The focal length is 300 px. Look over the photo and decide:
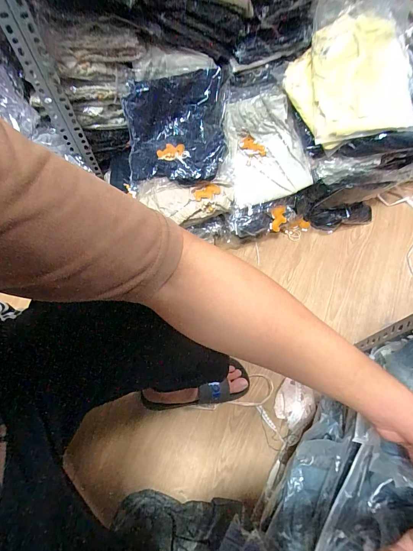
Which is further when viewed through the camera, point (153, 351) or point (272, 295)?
point (153, 351)

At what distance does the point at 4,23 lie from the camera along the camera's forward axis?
524mm

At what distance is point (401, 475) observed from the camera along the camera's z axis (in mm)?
363

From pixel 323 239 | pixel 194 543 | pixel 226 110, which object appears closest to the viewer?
pixel 194 543

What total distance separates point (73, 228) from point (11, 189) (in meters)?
0.037

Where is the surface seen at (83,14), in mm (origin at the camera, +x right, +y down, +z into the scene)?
(-274, -578, 675)

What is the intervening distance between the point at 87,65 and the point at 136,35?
0.128 metres

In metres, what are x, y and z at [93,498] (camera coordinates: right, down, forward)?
(-0.241, 0.475, 0.650)

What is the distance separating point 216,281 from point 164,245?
0.163 ft

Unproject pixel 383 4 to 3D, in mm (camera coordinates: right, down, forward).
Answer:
(486, -745, 838)

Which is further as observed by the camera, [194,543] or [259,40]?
[259,40]

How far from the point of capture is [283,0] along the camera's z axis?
2.719ft

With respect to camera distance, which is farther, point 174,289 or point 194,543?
point 194,543

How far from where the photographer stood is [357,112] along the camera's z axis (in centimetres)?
74.4

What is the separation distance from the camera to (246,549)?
409 millimetres

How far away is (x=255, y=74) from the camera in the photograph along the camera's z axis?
88.1 centimetres

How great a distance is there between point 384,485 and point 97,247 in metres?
0.456

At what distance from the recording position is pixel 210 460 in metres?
0.695

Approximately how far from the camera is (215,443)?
70.9 cm

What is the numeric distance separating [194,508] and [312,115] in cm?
99.5

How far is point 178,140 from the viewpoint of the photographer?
0.805 meters

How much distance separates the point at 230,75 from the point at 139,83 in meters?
0.262

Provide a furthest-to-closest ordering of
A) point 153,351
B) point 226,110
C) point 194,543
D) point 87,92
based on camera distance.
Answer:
point 226,110 → point 87,92 → point 194,543 → point 153,351
